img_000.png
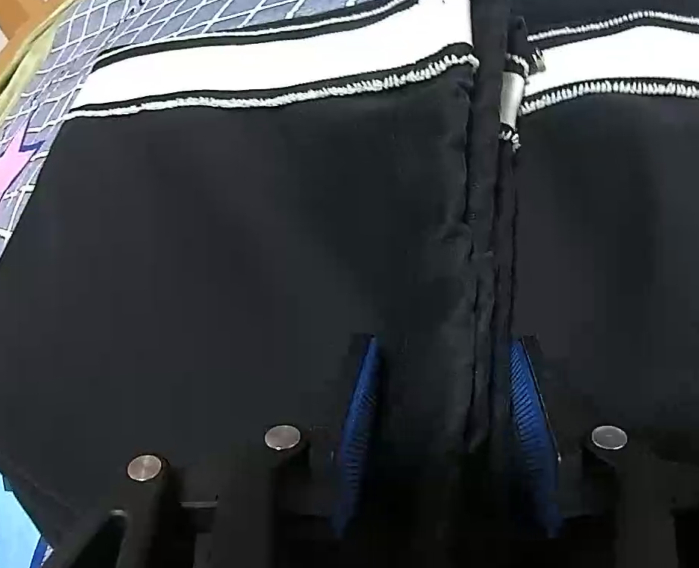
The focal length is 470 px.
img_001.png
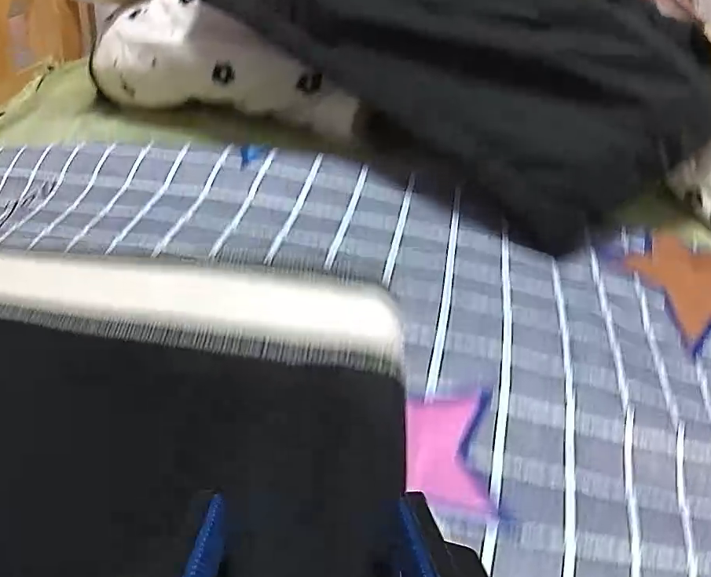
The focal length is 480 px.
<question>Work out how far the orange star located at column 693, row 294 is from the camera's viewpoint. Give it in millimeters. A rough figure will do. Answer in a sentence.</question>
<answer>Measured from the camera, the orange star located at column 693, row 294 is 360 millimeters away.</answer>
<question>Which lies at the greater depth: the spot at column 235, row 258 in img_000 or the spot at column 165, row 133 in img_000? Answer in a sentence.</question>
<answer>When the spot at column 235, row 258 in img_000 and the spot at column 165, row 133 in img_000 are compared by camera distance, the farther is the spot at column 165, row 133 in img_000.</answer>
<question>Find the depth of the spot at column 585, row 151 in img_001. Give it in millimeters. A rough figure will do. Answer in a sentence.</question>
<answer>Looking through the camera, the spot at column 585, row 151 in img_001 is about 349 millimeters away.</answer>
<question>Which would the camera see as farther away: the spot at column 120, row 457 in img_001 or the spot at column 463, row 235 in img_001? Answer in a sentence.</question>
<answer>Between the spot at column 120, row 457 in img_001 and the spot at column 463, row 235 in img_001, the one lying at greater depth is the spot at column 463, row 235 in img_001.</answer>
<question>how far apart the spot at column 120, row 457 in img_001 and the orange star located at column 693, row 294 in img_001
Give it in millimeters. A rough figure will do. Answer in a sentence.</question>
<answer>The Euclidean distance from the spot at column 120, row 457 in img_001 to the orange star located at column 693, row 294 in img_001 measures 446 millimeters.</answer>
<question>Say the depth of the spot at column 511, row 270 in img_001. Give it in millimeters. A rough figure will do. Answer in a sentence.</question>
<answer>From the lens, the spot at column 511, row 270 in img_001 is about 349 millimeters away.</answer>
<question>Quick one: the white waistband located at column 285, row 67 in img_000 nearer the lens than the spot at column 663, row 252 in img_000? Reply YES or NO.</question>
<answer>NO</answer>
